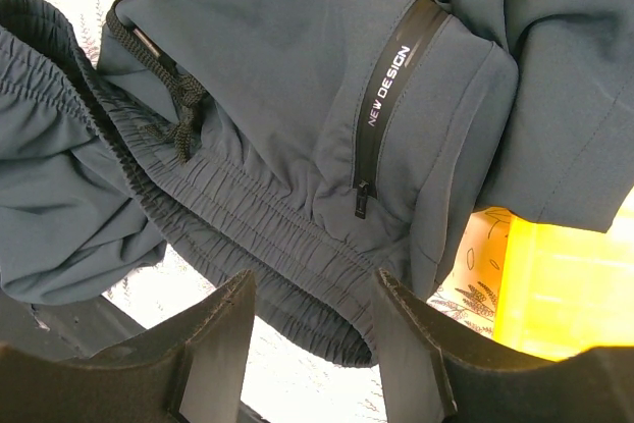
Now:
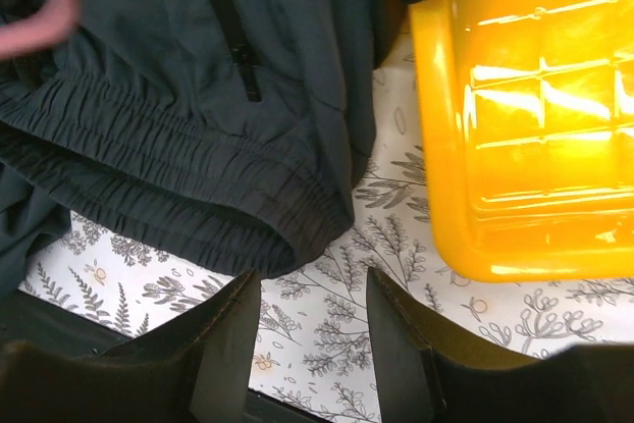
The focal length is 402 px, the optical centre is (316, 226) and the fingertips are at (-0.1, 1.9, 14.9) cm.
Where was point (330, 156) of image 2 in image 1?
[416, 287]
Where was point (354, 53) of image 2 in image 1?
[454, 218]
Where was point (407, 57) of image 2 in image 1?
[488, 213]
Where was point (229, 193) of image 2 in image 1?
[326, 290]
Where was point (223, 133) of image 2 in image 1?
[327, 234]
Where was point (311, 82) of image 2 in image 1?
[419, 235]
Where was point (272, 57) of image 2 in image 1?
[389, 200]
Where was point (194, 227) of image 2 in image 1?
[281, 298]
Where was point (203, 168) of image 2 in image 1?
[304, 258]
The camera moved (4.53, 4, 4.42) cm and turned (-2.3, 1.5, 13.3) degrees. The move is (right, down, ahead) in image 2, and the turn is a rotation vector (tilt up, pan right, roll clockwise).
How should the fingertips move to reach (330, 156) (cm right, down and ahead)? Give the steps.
Match in image 1: (416, 287)
Lens distortion: small
With the camera's turn undone = (416, 287) rotated by (2.3, -1.5, -13.3) degrees = (414, 247)
Parallax in y = 247 - 156 = 91 px
Pixels from centre = 247 - 226 = 21 px
Depth = (focal length * move down - pixels from centre * move ahead) / parallax = (402 * 4 - 21 * 4.42) / 91 = (1608 - 92.82) / 91 = 1515.18 / 91 = 16.7 cm
Right of the camera = (x - centre x) * depth / focal length = (330 - 316) * 16.7 / 402 = 0.6 cm
Down from the camera = (y - centre y) * depth / focal length = (156 - 226) * 16.7 / 402 = -2.9 cm
From the fingertips = (right, down, depth) - fingertips = (0.6, -2.9, 16.7) - (-0.1, 1.9, 14.9) = (0.7, -4.8, 1.8) cm
Between the fingers? no
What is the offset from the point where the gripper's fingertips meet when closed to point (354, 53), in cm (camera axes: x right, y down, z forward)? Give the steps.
Match in image 1: (454, 218)
Lens distortion: small
With the camera's turn undone = (454, 218) rotated by (2.3, -1.5, -13.3) degrees = (435, 172)
Parallax in y = 172 - 53 = 119 px
Pixels from centre = 172 - 226 = -54 px
Depth = (focal length * move down - pixels from centre * move ahead) / parallax = (402 * 4 - (-54) * 4.42) / 119 = (1608 - (-238.68)) / 119 = 1846.68 / 119 = 15.5 cm
Right of the camera = (x - centre x) * depth / focal length = (354 - 316) * 15.5 / 402 = 1.5 cm
Down from the camera = (y - centre y) * depth / focal length = (53 - 226) * 15.5 / 402 = -6.7 cm
From the fingertips = (right, down, depth) - fingertips = (1.5, -6.7, 15.5) - (-0.1, 1.9, 14.9) = (1.6, -8.6, 0.6) cm
Between the fingers? no
